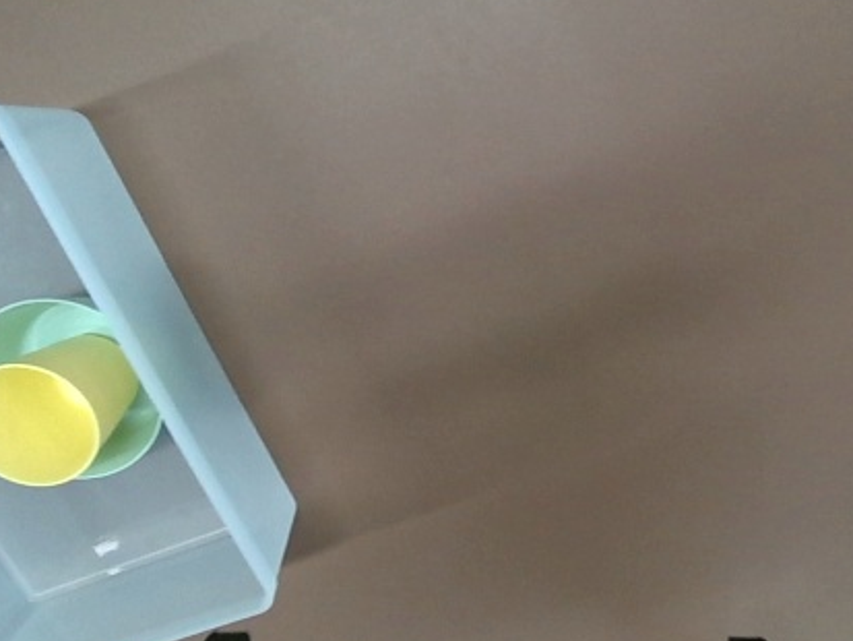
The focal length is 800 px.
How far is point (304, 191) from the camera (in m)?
0.51
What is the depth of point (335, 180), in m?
0.50
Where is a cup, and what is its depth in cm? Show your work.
Location: (38, 414)
Opposite edges: (28, 354), (75, 476)
Size in the image = sqrt((75 - 28)**2 + (476 - 354)**2) = 131 px
Real size ~ 7.4 cm
Depth = focal length * real size / size in the image = 800 * 7.4 / 131 = 45.2 cm
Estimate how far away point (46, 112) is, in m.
0.44
